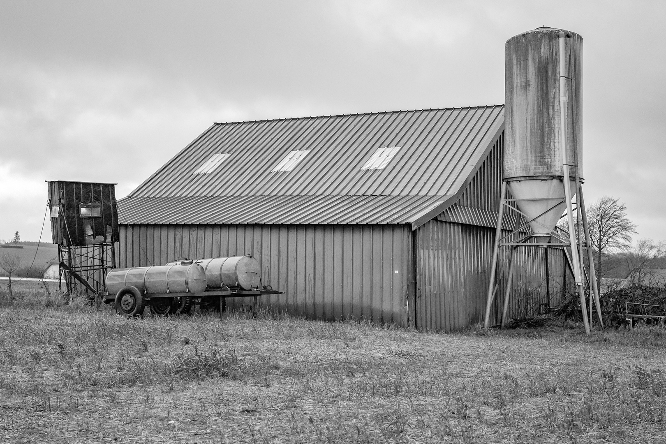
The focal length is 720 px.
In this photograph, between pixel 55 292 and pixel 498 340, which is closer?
pixel 498 340

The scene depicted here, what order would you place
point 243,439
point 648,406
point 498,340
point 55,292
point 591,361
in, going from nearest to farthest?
point 243,439
point 648,406
point 591,361
point 498,340
point 55,292

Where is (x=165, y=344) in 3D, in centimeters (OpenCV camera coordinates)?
(-342, 250, 1479)

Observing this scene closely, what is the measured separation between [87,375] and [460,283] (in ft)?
44.6

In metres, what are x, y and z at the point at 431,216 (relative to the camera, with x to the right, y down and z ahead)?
(2.75, -0.17, 20.22)

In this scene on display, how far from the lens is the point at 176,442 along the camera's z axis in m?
8.02

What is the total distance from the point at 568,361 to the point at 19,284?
4029 centimetres

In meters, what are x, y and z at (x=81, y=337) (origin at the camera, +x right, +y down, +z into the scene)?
(-5.31, 2.44, 15.28)

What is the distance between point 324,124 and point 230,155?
4184 mm

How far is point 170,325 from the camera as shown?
17.7 metres

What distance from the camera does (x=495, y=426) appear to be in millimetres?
8711

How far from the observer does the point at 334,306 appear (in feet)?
68.6

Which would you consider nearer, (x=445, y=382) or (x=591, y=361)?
(x=445, y=382)

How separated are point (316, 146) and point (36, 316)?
12.8 metres

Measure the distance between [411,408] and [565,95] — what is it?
45.2 feet

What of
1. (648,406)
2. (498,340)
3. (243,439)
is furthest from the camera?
(498,340)

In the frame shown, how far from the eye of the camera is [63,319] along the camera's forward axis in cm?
1903

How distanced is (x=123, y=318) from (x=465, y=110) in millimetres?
15244

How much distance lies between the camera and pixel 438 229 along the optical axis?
21.1 meters

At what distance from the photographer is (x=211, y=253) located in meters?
22.9

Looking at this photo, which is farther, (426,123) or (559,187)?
(426,123)

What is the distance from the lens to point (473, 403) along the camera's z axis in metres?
9.88

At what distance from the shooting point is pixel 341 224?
67.0ft
